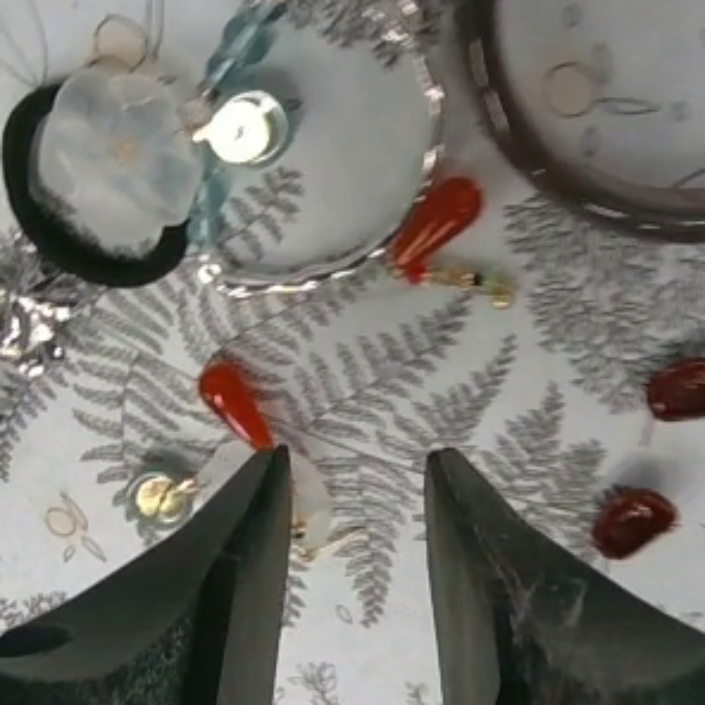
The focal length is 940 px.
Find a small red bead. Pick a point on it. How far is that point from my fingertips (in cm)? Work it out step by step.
Where the fingertips would meet: pixel (359, 468), depth: about 14.9 cm
Small red bead: pixel (637, 513), depth: about 18.2 cm
Ahead = object depth - fingertip depth = 18.2 - 14.9 = 3.3 cm
Right of the fingertips: about 5.4 cm
Down from the fingertips: about 1.3 cm
Total distance = sqrt(ahead^2 + right^2 + down^2) = sqrt(3.3^2 + 5.4^2 + 1.3^2) = 6.5 cm
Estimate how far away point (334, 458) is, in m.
0.194
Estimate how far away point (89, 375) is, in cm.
19.5
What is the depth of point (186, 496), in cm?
19.9
